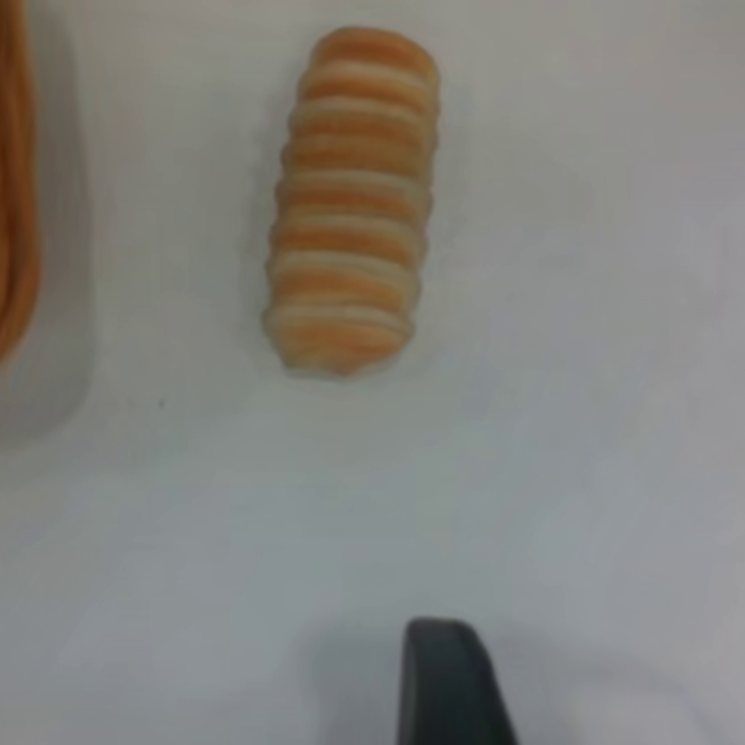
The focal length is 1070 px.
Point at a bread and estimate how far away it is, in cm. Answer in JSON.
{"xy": [354, 192], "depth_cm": 42.3}
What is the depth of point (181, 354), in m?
0.453
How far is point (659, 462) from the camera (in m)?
0.441
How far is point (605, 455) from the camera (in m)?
0.442
